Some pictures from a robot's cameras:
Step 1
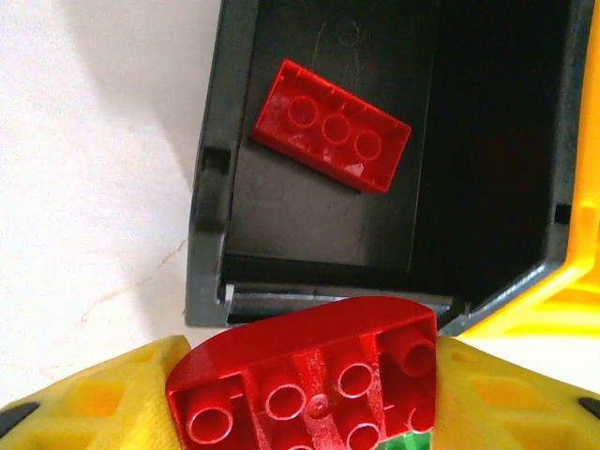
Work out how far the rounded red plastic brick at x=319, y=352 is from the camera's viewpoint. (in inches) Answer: 3.1
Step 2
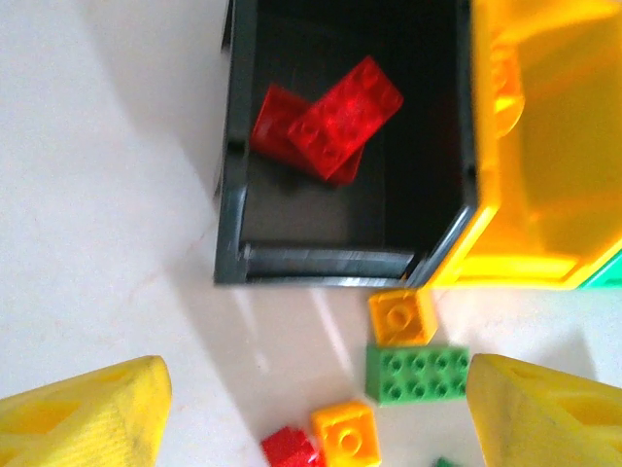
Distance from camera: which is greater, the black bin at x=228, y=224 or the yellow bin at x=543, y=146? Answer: yellow bin
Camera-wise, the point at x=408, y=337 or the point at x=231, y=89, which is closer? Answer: point at x=231, y=89
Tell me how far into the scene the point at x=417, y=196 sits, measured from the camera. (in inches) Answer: 8.5
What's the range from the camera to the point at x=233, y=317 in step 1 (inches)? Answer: 5.4
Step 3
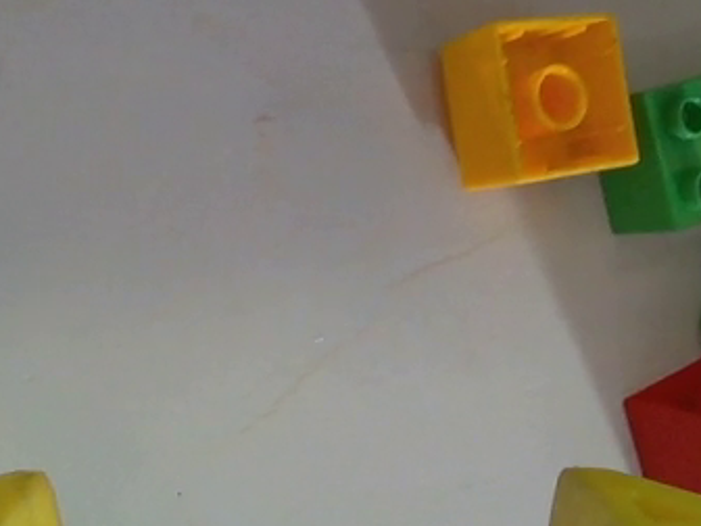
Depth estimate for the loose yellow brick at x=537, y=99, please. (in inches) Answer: 6.4
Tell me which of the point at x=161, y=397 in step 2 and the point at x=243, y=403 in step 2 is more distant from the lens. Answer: point at x=243, y=403 in step 2
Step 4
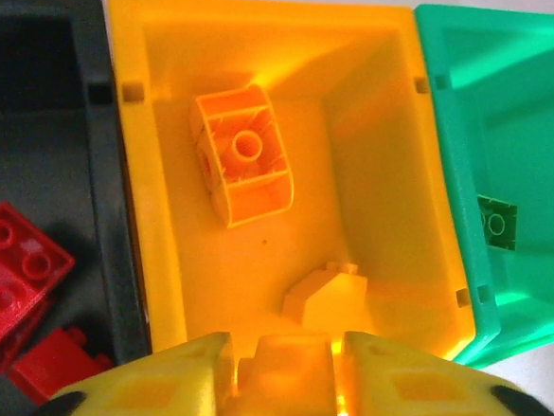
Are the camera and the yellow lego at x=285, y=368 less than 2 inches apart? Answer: No.
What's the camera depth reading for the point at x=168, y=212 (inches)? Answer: 4.6
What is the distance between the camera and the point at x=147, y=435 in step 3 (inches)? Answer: 5.9
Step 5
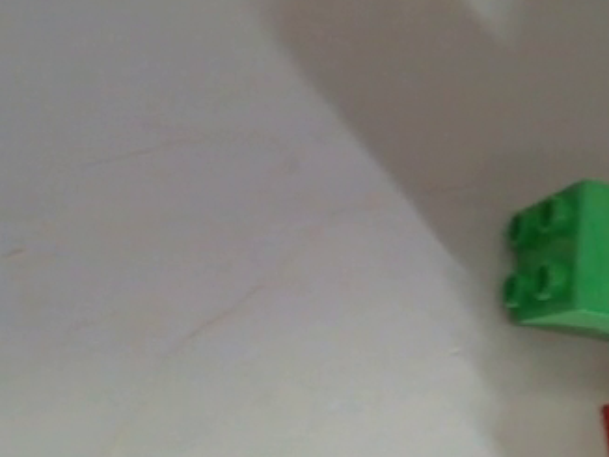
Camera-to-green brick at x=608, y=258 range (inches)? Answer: 6.6
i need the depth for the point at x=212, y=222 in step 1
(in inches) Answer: 3.6
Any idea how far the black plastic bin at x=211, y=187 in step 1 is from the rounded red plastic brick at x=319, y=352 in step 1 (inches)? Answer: 1.8
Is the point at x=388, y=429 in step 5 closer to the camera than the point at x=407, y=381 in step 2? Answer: Yes.
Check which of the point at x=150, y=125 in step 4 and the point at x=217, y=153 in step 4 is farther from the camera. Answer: point at x=217, y=153 in step 4
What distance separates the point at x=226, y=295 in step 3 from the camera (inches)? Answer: 6.2
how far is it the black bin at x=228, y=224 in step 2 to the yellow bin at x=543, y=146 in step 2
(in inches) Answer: 9.6
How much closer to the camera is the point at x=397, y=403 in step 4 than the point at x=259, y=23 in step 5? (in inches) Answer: 5.5
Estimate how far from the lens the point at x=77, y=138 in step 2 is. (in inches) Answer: 8.0
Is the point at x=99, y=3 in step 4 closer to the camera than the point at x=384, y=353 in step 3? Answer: Yes.
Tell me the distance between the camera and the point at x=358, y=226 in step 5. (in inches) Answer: 7.5
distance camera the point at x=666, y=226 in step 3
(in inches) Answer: 7.3
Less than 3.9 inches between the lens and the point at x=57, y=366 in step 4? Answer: No.
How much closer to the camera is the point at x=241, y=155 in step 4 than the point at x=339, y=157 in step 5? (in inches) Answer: 1.3
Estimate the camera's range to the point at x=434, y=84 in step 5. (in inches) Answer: 8.0
